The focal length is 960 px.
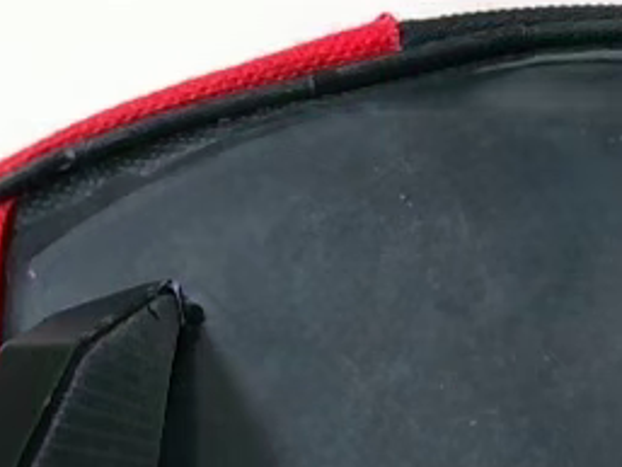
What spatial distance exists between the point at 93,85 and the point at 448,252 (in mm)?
54

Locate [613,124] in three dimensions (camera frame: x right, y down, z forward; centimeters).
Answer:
(3.5, -1.3, 10.8)

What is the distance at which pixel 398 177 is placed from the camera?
0.108m

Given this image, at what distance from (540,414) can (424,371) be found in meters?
0.013

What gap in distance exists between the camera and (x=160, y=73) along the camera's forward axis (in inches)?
5.10

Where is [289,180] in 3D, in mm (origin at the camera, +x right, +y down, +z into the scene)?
(-2, -6, 108)

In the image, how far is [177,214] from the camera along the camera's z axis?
0.353 ft

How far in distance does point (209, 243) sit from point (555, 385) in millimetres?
40

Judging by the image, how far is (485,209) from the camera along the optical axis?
106 mm

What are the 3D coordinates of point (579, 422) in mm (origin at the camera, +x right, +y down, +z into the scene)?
(27, 19, 96)

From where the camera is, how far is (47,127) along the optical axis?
126 mm

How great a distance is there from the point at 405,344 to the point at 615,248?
0.085 ft

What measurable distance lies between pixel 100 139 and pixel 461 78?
42mm

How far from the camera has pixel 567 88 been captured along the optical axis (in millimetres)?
110

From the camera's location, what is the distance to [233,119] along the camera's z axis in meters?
0.111

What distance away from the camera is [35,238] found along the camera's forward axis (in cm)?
10.7

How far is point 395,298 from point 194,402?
2.3cm

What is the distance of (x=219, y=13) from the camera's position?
0.437ft
